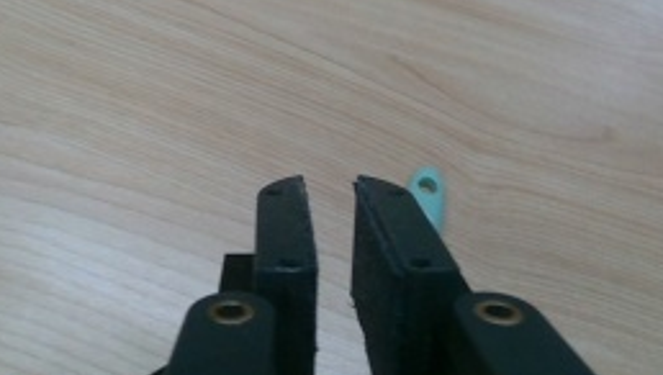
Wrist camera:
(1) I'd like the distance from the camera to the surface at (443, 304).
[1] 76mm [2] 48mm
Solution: 1
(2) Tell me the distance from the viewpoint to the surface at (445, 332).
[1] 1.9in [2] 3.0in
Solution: 2
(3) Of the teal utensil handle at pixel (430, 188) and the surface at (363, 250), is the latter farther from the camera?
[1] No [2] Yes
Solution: 1
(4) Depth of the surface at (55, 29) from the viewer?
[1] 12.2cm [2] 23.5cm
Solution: 2
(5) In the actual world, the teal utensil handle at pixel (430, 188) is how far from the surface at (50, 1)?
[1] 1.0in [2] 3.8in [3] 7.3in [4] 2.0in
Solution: 3
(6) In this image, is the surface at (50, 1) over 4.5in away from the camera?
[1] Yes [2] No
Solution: 1
